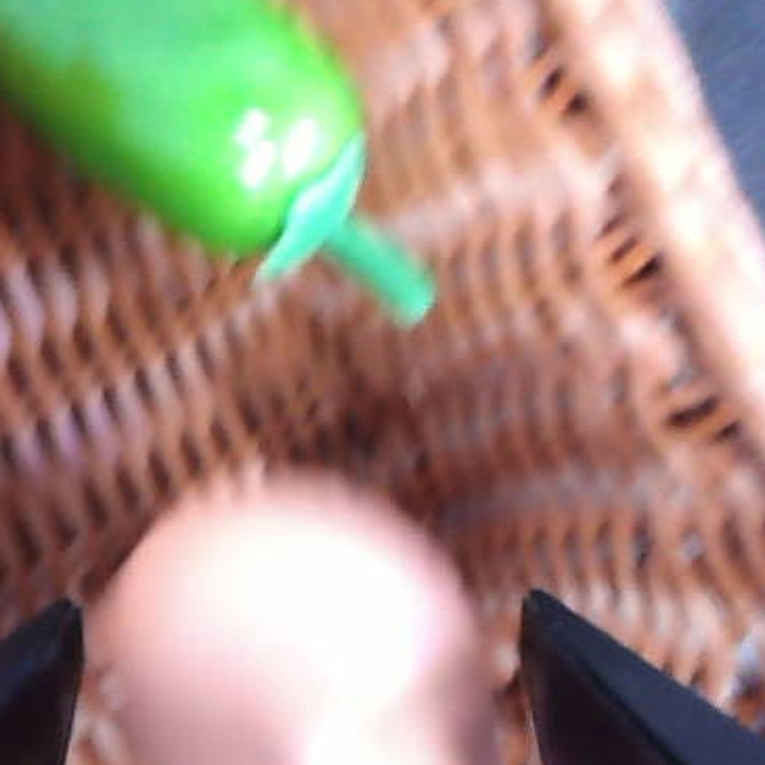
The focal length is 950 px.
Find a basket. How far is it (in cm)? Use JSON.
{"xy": [608, 422], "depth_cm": 12.5}
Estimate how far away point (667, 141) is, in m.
0.110
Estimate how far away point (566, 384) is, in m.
0.127
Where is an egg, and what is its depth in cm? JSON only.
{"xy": [286, 642], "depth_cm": 9.7}
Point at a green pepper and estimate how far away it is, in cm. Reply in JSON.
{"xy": [185, 89], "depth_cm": 11.4}
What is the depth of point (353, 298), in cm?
14.5
